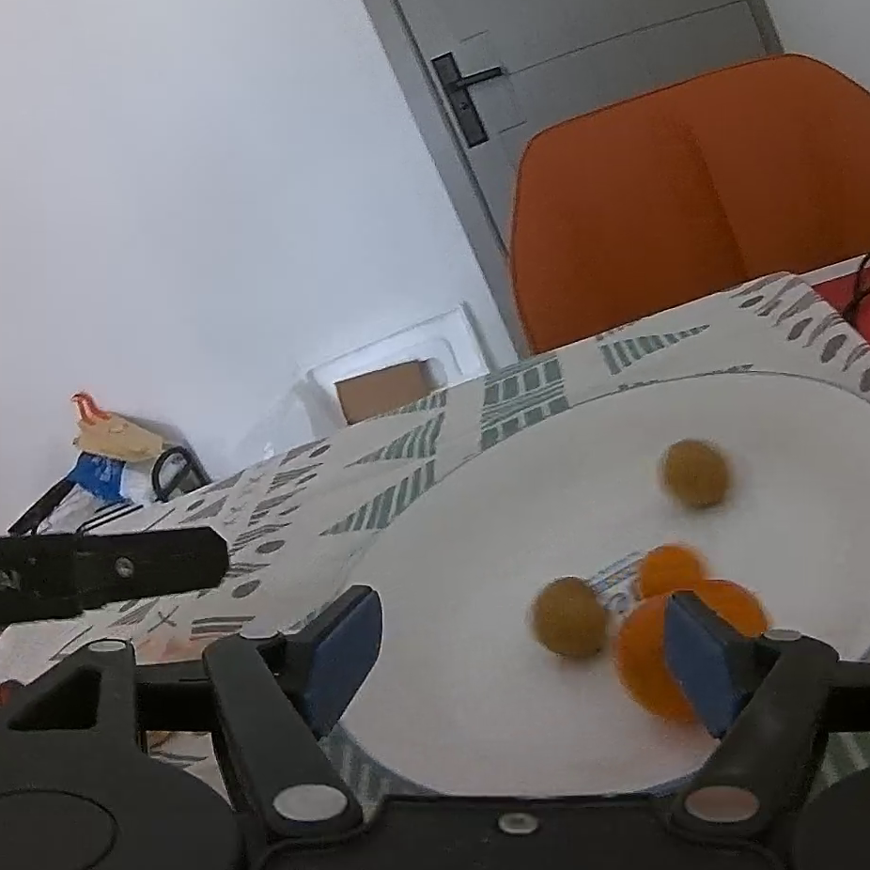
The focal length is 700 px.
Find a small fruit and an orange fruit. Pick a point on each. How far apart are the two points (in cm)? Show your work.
Small fruit: at (568, 620), depth ≈ 21.9 cm
Orange fruit: at (673, 566), depth ≈ 21.8 cm
Offset in the image plane ≈ 3.8 cm
Depth offset = 21.9 − 21.8 = 0.1 cm
Straight-line distance = √(offset in the image plane² + depth offset²) = √(3.8² + 0.1²) = 3.8 cm
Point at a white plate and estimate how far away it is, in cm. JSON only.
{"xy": [463, 706], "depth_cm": 21.6}
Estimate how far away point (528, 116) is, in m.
1.508
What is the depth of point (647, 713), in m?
0.186
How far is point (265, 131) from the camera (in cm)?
153.2
